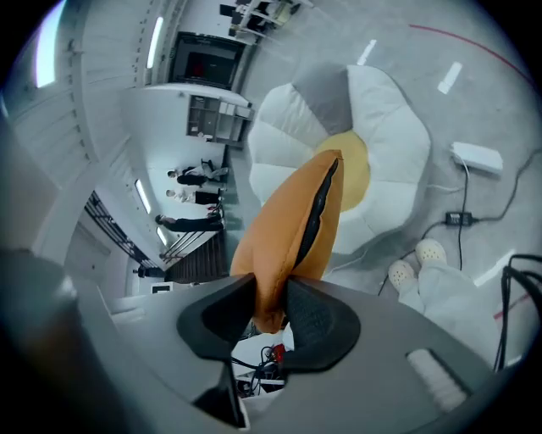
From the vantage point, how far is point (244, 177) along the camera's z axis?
7.092 feet

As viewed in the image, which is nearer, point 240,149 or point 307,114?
point 307,114

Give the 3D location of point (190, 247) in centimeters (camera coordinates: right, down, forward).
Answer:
(-277.0, 123.9, 382.7)

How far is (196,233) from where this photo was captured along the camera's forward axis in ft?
10.98

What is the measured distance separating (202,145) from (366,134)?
10.491 ft

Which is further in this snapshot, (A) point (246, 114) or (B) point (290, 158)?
(A) point (246, 114)

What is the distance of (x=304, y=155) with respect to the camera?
0.66 m

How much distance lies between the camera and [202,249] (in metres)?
3.56

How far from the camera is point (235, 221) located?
2.06 metres

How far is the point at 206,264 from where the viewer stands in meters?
3.23

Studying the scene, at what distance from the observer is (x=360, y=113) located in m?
0.33

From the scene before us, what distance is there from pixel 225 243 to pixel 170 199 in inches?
95.16

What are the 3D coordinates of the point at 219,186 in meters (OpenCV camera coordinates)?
(-1.278, -0.603, 2.986)

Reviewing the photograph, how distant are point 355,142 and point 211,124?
9.546ft

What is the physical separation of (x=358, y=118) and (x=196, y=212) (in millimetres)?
4791

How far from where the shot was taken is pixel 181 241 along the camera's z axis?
3.48 meters

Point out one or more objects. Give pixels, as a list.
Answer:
- pillow (284,247)

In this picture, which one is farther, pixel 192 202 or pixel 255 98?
pixel 192 202
